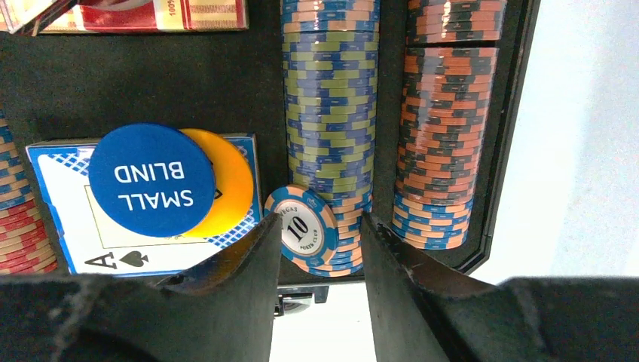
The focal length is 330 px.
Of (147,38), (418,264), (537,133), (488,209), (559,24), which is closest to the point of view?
(418,264)

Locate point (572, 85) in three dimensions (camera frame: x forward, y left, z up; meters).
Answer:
(0.200, -0.156, 0.060)

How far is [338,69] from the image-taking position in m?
0.119

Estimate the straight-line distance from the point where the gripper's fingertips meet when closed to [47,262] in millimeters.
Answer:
132

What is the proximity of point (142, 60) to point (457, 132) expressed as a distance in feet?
0.428

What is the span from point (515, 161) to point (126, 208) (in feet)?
0.748

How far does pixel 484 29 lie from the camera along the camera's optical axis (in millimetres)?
119

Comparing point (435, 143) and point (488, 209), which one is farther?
point (488, 209)

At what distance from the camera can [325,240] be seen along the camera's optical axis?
0.141 m

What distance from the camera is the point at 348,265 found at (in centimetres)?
15.2

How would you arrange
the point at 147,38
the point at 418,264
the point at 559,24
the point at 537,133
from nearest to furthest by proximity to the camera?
the point at 418,264
the point at 147,38
the point at 559,24
the point at 537,133

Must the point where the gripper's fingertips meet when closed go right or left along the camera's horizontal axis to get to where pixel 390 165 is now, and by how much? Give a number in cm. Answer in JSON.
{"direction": "right", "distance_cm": 3.3}

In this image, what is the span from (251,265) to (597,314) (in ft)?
0.241

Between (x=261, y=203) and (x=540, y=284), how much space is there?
0.418 ft

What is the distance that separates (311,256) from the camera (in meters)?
0.147

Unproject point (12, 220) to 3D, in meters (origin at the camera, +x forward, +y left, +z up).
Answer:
(0.139, 0.134, -0.017)

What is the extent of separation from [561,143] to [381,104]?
152 millimetres

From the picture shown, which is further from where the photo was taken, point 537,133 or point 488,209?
point 537,133

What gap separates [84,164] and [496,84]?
0.179 metres

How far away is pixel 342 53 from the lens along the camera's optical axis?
117 mm

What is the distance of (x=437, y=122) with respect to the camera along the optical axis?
0.437 ft

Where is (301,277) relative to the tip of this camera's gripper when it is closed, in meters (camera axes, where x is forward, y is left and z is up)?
(0.021, 0.010, -0.033)

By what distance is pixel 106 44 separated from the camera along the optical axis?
125mm

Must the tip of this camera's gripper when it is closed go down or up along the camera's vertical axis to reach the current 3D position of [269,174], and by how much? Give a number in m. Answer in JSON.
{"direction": "up", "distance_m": 0.021}

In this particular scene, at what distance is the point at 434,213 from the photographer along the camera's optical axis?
14.7 cm

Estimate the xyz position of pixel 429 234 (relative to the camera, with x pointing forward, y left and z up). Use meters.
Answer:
(0.152, -0.050, -0.025)
